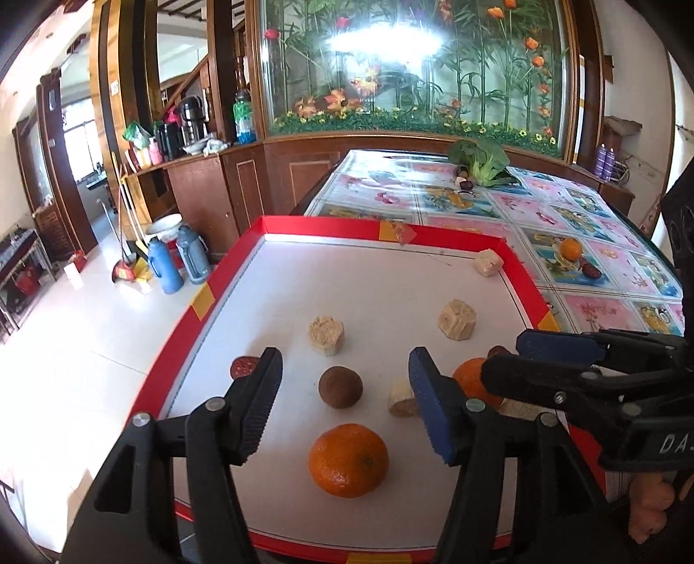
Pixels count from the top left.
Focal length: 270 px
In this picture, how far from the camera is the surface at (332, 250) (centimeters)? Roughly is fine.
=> ~25 cm.
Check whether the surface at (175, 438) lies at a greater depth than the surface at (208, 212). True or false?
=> False.
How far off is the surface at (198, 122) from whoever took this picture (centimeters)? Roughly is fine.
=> ~123 cm.
